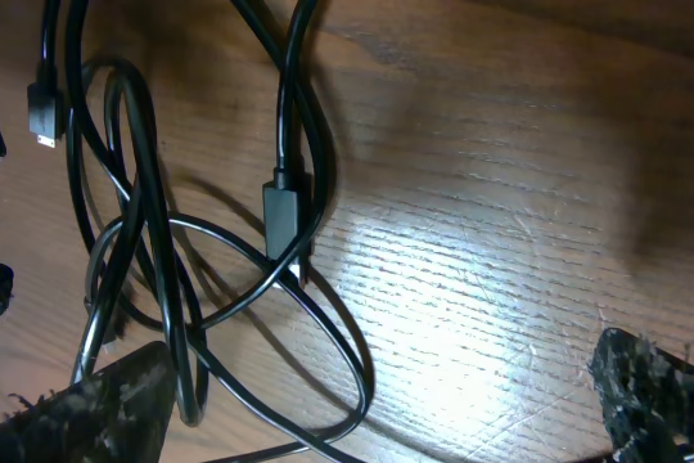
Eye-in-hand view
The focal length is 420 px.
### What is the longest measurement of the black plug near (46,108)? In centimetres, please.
3.2 cm

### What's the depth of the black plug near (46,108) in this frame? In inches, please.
6.3 in

